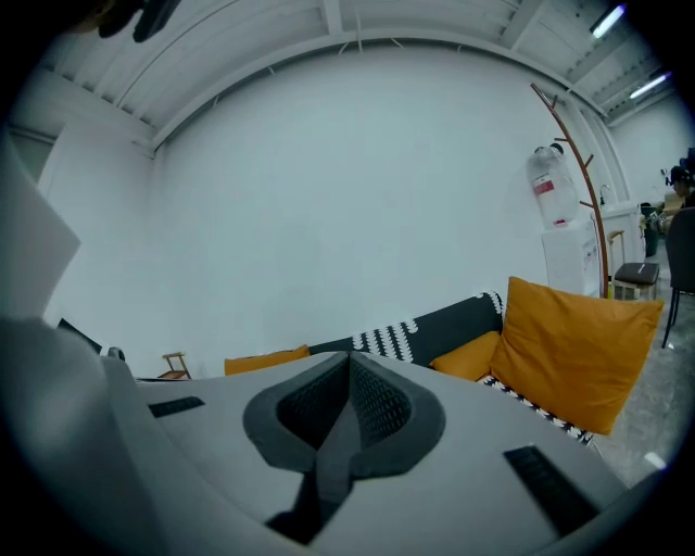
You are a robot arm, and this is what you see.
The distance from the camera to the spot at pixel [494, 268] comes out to 700 millimetres.
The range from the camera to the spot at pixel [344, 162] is 752 millimetres.
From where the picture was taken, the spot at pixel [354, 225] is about 763 millimetres away.
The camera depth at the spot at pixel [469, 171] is 689 millimetres.
